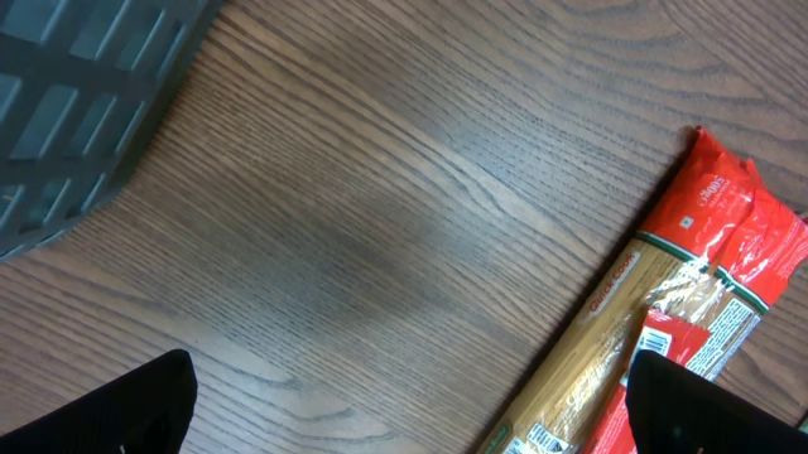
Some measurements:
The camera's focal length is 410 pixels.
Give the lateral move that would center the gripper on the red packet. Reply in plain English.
Measured left/right from the fingertips, the red packet sits 13.6 centimeters right.
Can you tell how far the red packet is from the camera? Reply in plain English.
The camera sees the red packet at a depth of 20.7 centimeters.
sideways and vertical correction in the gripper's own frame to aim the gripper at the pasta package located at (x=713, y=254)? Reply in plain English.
In the tool frame, pointing the fingers straight at the pasta package located at (x=713, y=254) calls for a shift of 15.9 centimeters right and 3.2 centimeters down.
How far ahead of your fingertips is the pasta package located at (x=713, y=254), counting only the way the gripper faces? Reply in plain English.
The along-axis distance from the fingertips to the pasta package located at (x=713, y=254) works out to 11.2 centimeters.
